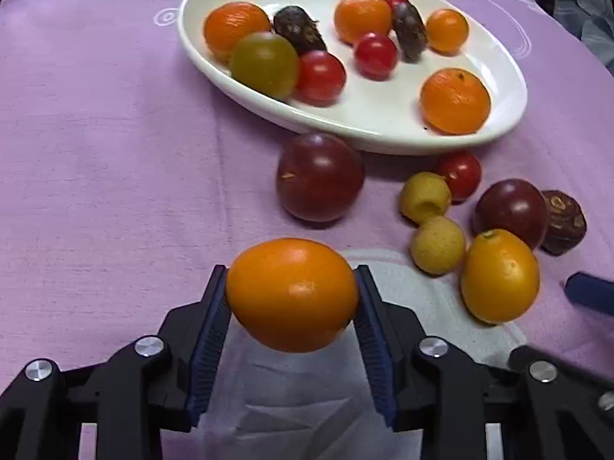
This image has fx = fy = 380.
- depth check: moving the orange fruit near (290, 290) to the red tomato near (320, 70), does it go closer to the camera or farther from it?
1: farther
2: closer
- 1: farther
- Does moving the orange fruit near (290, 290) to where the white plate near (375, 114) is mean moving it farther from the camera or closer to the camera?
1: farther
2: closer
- 1: farther
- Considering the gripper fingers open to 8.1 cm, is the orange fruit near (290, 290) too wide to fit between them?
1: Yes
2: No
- 2: No
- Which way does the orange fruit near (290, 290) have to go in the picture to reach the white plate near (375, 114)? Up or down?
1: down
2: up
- 2: up
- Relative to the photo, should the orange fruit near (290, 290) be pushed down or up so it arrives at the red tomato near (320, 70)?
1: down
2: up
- 2: up
